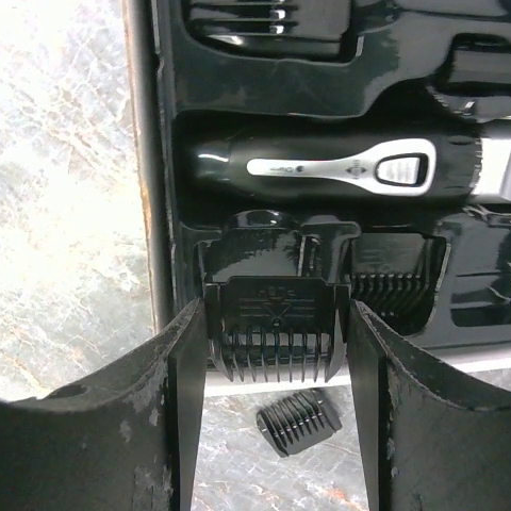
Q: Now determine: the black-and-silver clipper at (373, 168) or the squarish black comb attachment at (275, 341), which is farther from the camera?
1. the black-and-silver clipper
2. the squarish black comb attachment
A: 1
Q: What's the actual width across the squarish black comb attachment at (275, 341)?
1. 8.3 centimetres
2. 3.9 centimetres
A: 2
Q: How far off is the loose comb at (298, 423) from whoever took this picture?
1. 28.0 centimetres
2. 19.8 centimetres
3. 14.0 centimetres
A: 1
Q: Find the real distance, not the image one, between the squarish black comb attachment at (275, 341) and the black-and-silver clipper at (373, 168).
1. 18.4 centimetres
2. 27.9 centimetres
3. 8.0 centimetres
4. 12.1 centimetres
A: 3
